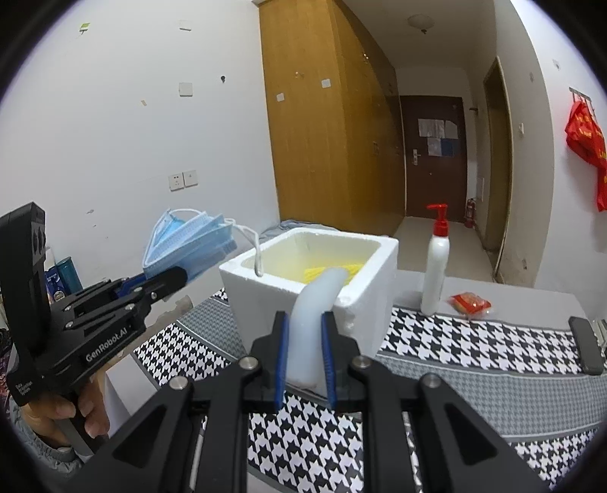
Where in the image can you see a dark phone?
(586,349)

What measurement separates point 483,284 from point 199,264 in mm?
568

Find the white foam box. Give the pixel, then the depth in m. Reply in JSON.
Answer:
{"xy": [266, 299], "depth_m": 0.238}

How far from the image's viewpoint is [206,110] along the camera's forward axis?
1.049 meters

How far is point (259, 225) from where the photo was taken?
1616 mm

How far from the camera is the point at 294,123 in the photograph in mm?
1397

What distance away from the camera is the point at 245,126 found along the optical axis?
132.2 cm

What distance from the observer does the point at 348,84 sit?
1.216 meters

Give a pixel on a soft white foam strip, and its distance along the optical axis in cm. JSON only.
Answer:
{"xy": [315, 311], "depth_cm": 13.0}

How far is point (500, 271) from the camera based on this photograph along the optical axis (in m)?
1.514

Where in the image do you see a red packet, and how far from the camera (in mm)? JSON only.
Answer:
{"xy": [470, 303], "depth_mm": 347}

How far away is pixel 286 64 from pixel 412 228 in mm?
2666

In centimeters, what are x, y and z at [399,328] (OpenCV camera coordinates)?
(16.4, 12.2, 36.3)

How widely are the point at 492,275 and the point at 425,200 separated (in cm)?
201.0

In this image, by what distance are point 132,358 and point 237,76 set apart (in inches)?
63.82

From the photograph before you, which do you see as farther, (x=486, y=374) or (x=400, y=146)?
(x=400, y=146)

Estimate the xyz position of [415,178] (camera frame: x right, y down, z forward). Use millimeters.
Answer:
(1796, -1282, 3298)

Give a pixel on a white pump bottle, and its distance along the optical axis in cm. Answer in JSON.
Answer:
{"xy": [436, 269], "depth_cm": 34.0}

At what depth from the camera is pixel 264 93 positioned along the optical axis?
1381mm

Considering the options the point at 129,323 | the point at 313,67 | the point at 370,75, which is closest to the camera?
the point at 129,323

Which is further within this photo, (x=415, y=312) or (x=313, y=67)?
(x=313, y=67)

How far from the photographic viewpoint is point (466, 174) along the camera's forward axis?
9.174 ft

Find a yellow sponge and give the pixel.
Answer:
(316, 272)
